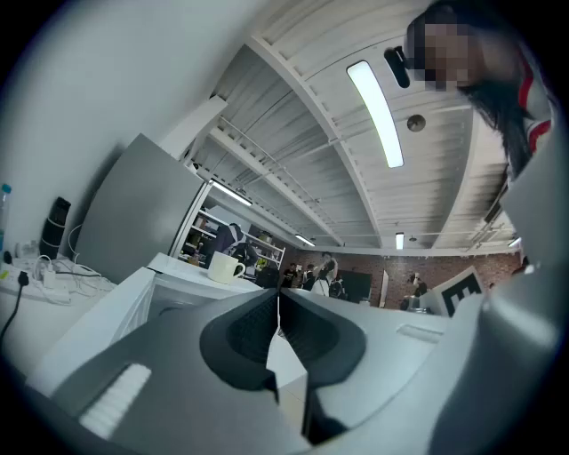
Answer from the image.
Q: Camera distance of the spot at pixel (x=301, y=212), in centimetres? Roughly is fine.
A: 363 cm.
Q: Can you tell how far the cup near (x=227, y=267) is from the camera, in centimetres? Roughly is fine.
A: 37 cm.
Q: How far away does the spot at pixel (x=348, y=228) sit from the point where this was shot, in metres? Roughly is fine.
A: 3.68 m.
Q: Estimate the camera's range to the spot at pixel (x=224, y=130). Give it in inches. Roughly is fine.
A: 71 in.
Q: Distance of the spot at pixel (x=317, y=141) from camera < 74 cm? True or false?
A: False.
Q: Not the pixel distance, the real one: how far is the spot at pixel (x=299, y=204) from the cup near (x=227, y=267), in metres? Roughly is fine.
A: 2.75 m.
